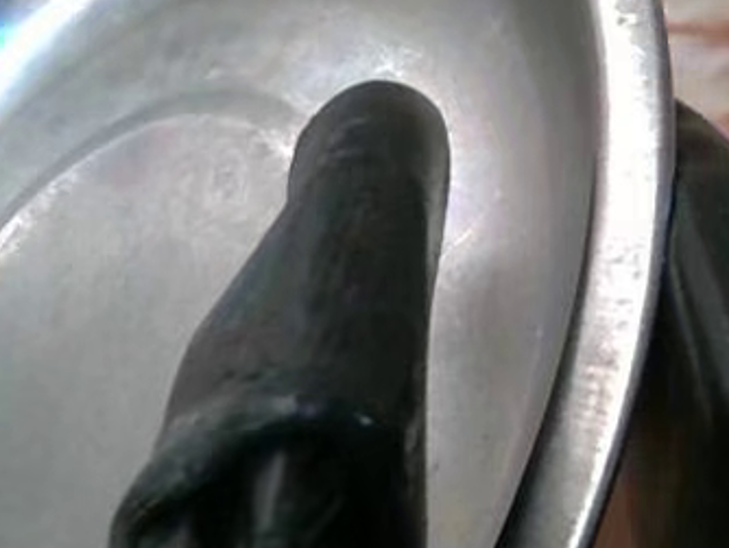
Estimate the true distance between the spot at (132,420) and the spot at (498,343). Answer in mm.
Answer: 63 millimeters
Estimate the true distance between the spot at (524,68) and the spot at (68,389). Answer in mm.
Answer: 92 millimeters
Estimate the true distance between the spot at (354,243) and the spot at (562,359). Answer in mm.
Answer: 18 millimeters
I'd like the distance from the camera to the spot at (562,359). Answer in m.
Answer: 0.066 meters
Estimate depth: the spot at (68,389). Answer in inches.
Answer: 6.1 inches
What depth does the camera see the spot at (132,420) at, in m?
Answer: 0.142 meters
